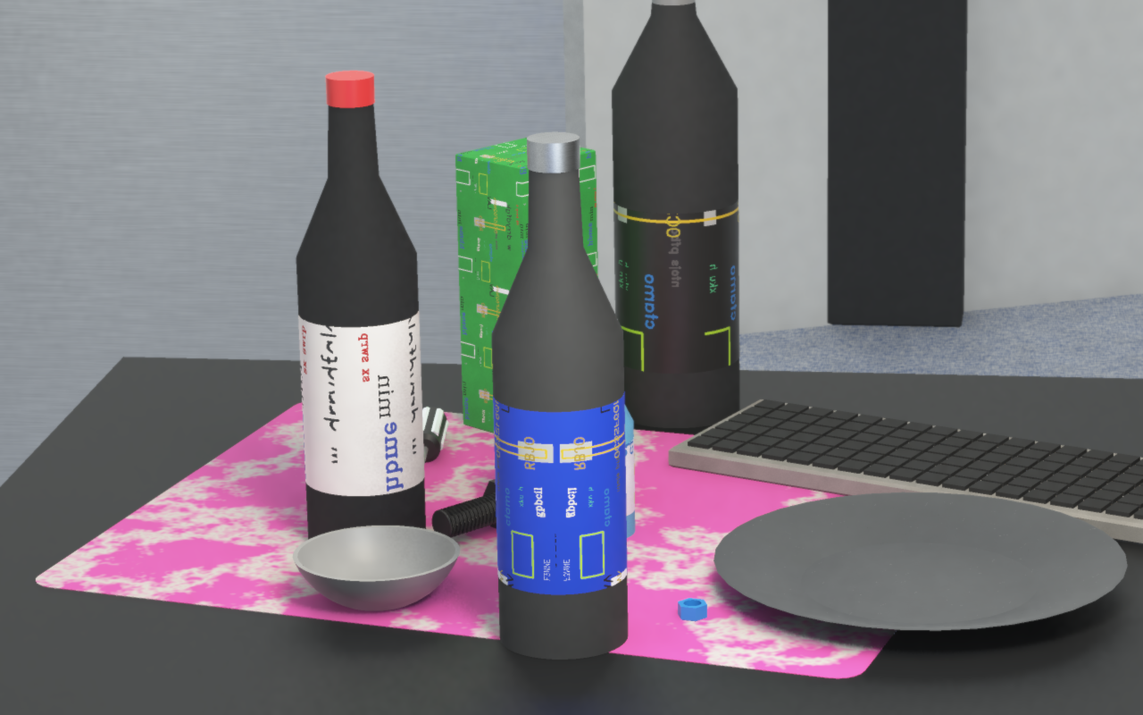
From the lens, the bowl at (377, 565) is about 216 cm away.
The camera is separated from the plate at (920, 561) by 216 cm.
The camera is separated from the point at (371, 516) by 220 cm.
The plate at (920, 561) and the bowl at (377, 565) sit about 34 cm from each other.
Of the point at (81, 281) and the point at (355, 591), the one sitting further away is the point at (81, 281).
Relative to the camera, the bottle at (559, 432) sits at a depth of 199 cm.
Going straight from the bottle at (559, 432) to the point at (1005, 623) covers 28 cm.
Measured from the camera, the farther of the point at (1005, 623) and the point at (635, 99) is the point at (635, 99).
